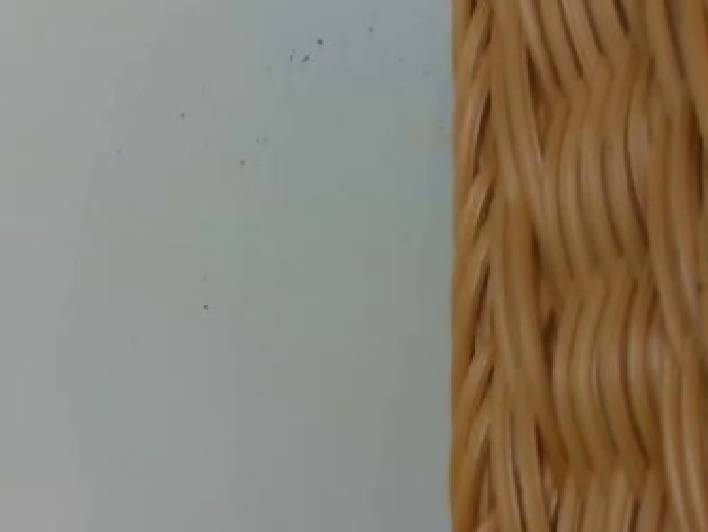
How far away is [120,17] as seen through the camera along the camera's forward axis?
26.0 centimetres

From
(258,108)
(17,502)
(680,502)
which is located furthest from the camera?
(258,108)

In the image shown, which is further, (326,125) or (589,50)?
(326,125)

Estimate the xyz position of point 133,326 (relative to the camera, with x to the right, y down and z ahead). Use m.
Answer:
(-0.048, 0.013, 0.249)

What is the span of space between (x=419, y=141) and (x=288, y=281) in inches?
2.20

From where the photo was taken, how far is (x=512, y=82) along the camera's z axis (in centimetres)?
14.4

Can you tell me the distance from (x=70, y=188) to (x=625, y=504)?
0.522 ft

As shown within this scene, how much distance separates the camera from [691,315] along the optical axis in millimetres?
121

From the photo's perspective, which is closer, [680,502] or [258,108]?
[680,502]

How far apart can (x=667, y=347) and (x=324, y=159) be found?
0.170 meters

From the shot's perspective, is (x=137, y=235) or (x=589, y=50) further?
(x=137, y=235)

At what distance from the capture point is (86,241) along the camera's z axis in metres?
0.246

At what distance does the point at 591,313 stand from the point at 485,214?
0.076 ft

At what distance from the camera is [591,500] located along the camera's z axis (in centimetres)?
12.5

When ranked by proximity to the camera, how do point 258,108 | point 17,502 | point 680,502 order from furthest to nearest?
point 258,108, point 17,502, point 680,502

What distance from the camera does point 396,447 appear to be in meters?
0.282

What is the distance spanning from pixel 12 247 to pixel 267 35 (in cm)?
8.4

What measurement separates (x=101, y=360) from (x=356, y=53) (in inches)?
4.12

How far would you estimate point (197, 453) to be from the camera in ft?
0.827

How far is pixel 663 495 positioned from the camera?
11.9 cm

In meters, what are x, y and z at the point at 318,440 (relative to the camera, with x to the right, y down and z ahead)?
(-0.008, 0.041, 0.270)

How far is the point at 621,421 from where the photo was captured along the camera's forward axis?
12.3 centimetres

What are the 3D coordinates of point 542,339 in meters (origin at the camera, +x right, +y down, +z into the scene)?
(0.022, 0.009, 0.136)
